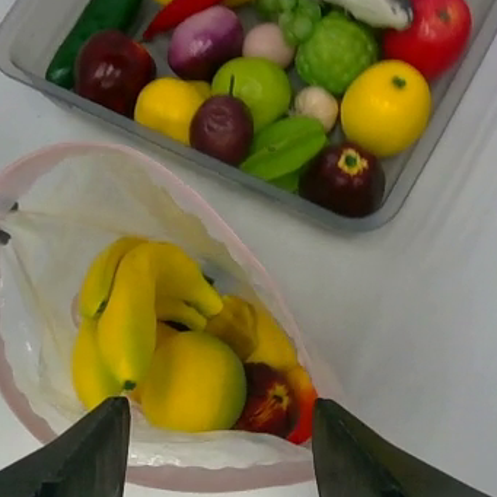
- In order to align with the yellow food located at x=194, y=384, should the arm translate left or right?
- Left.
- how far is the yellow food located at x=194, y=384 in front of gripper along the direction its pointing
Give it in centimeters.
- Approx. 12.2 cm.
